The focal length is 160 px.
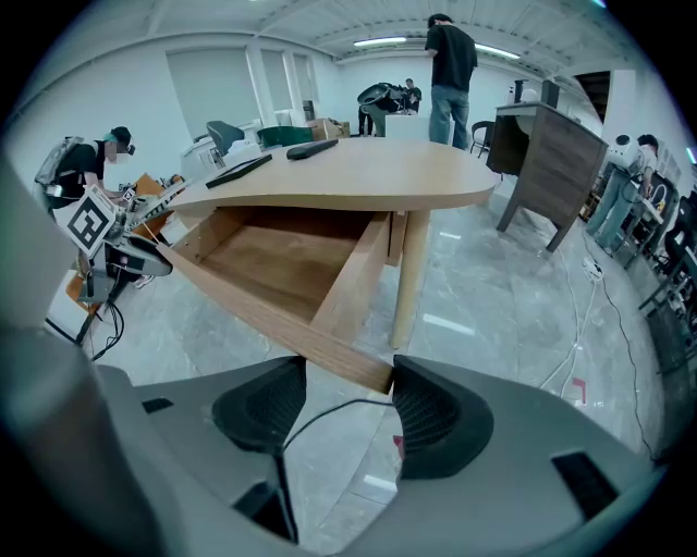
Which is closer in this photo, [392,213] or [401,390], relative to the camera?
[401,390]

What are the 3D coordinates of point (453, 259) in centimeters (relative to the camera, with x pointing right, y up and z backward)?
(48.1, 7.5, -66.0)

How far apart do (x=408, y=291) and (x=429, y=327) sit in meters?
0.278

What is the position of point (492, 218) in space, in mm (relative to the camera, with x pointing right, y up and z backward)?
(990, 394, -858)

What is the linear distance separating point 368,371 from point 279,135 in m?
3.322

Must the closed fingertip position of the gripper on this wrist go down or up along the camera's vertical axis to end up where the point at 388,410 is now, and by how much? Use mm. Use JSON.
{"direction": "down", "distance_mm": 302}

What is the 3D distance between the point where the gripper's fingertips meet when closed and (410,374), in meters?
0.053

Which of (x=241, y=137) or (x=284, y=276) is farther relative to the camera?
(x=241, y=137)

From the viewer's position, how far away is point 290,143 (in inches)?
88.62

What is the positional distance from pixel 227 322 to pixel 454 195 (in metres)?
0.781

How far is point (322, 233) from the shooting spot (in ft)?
0.720

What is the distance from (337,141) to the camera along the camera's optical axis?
0.371 metres

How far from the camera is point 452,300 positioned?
53.5 centimetres

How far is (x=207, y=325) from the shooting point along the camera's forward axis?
22.03 inches

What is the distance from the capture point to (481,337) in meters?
0.431

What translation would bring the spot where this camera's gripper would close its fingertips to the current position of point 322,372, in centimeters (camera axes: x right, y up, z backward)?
(-6.3, -23.0, -32.8)

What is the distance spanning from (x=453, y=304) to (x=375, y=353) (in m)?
0.334

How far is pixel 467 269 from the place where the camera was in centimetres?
61.7

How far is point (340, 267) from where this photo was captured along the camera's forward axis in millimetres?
178

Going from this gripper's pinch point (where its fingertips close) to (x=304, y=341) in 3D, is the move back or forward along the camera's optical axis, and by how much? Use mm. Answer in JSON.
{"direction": "back", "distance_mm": 20}

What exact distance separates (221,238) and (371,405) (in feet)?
1.713

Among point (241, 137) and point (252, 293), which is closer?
point (252, 293)

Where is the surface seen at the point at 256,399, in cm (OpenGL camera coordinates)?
(-3.6, -4.9, -5.1)

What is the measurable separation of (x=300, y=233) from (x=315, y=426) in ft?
1.567

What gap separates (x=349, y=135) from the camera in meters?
3.753

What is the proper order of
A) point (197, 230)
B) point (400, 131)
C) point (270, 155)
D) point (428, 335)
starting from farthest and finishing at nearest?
point (400, 131) > point (428, 335) > point (270, 155) > point (197, 230)

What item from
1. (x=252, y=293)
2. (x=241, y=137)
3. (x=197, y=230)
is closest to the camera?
(x=252, y=293)
